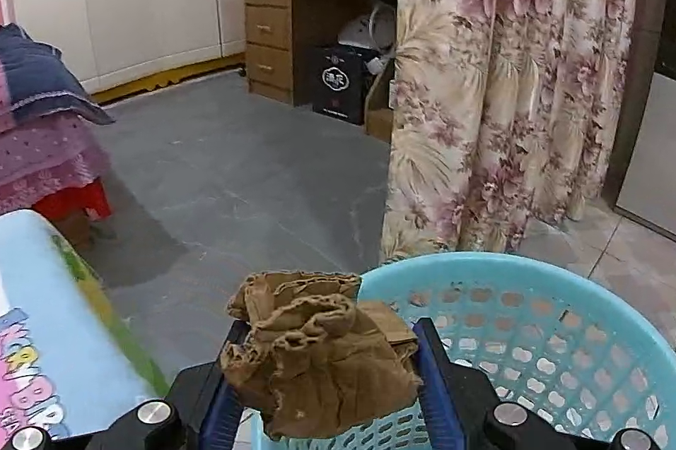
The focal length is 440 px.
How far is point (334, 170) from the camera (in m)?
1.469
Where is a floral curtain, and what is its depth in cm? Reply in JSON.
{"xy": [508, 71], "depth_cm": 66.8}
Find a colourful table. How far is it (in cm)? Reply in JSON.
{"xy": [47, 340], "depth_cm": 23.7}
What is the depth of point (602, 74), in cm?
87.0
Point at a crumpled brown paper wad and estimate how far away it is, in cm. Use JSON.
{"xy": [322, 360], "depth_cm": 8.9}
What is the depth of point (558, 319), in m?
0.279
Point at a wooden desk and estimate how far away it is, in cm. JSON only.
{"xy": [288, 7], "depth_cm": 173.8}
